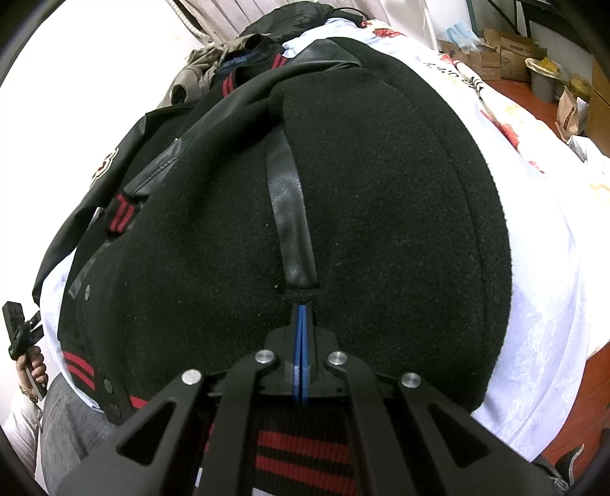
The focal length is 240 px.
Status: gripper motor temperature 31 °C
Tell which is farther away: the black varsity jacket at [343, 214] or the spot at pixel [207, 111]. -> The spot at pixel [207, 111]
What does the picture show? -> It shows a gripper's view of a black jacket laid out on light fabric, with other clothes and boxes in the background.
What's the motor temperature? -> 31 °C
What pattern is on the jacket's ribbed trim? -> It has red stripes on black.
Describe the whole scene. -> A black jacket with leather trim and red-striped ribbing lies spread over pale fabric, with more clothes piled behind it. A dark gripper reaches in from the bottom, and a person's hand holds a black device at the left. Cardboard boxes and other items sit on a reddish-brown floor in the upper right.
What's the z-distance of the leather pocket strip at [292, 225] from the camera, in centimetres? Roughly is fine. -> 12 cm
